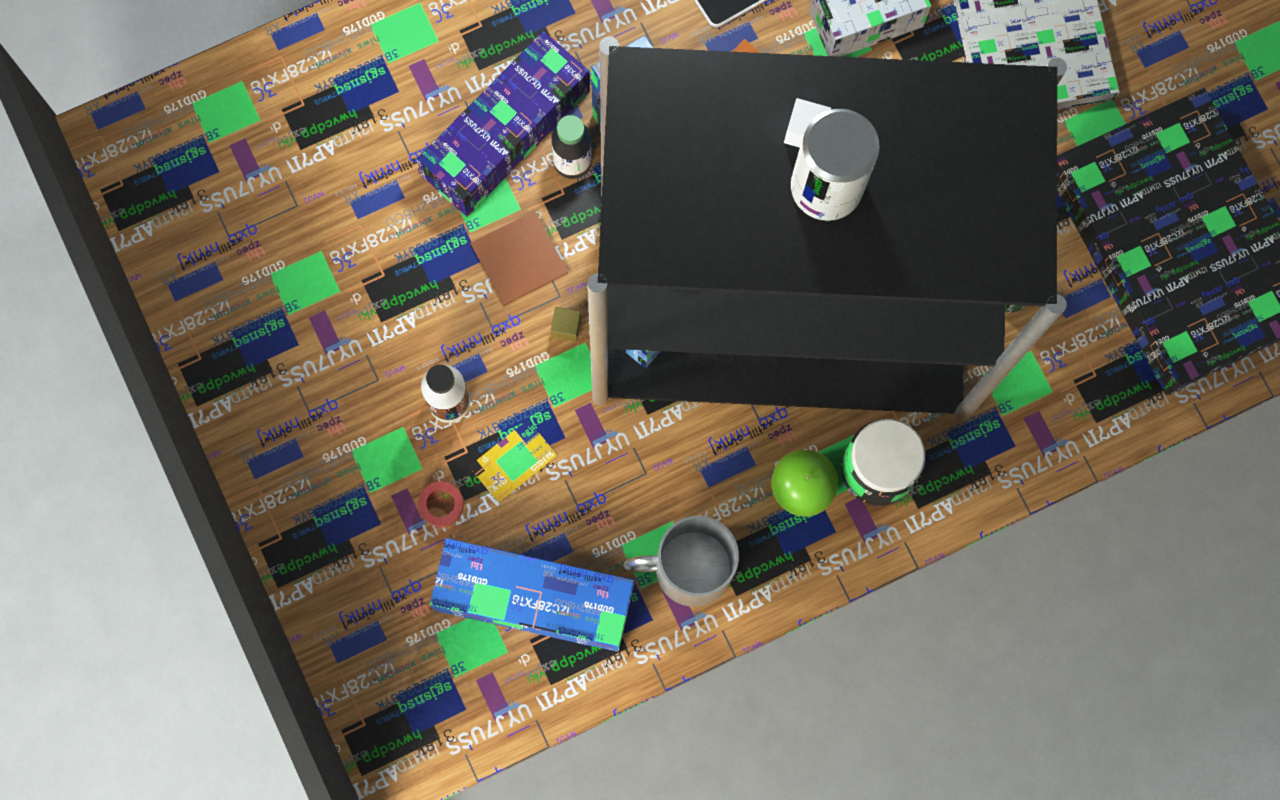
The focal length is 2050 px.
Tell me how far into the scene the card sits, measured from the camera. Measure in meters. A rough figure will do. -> It's 2.3 meters away.
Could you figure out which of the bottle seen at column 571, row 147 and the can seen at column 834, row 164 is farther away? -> I think the bottle.
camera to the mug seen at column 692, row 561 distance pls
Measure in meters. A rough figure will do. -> 2.3 meters.
